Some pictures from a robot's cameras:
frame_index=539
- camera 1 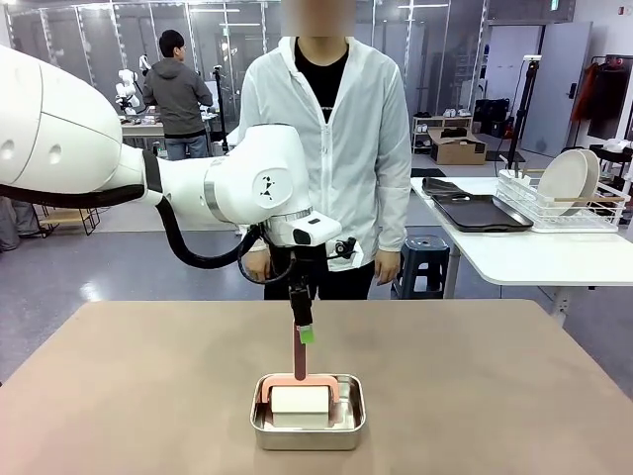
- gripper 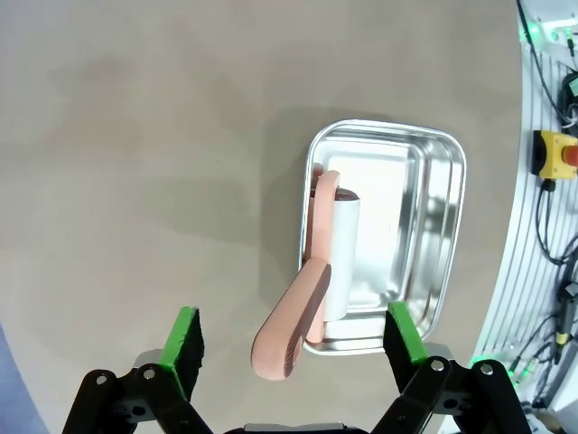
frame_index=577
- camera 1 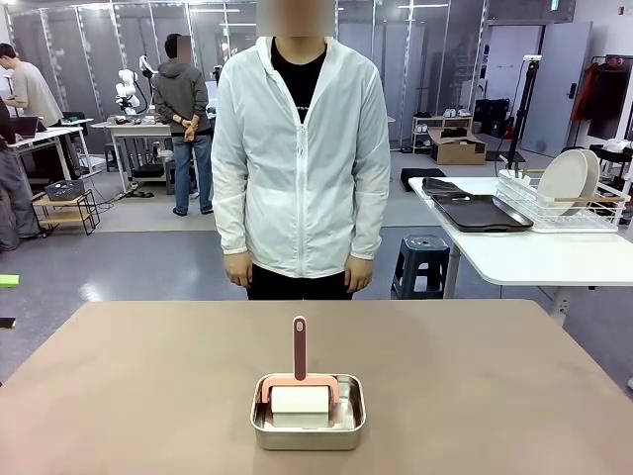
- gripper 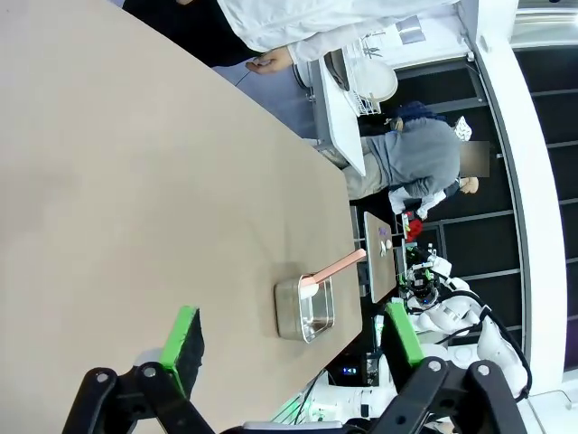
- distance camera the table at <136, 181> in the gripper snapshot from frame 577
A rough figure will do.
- The depth is 34 cm.
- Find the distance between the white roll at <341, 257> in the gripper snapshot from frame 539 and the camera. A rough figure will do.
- Somewhere near 25 cm.
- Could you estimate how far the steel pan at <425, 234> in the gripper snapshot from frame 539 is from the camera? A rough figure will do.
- I'd estimate 28 cm.
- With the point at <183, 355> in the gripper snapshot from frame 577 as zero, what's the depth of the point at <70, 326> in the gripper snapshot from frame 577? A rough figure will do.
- By about 12 cm.
